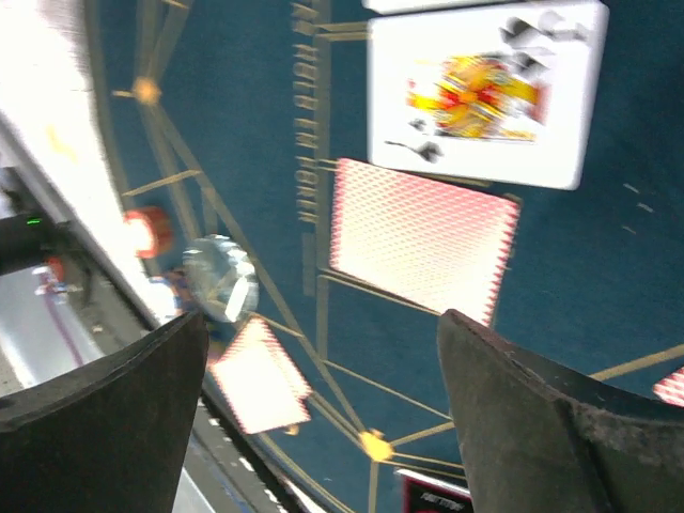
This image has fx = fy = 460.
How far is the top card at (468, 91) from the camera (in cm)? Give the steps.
True span ≈ 9.2 cm
Edges: (369, 89), (593, 95)
Span in pixels = sqrt((593 - 369)^2 + (95 - 89)^2) = 224 px
Distance from the camera = focal length * true span / span in pixels = 460 * 9.2 / 224 = 18.9 cm
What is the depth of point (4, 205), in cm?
59.8
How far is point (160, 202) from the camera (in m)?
0.362
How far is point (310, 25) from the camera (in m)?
0.223
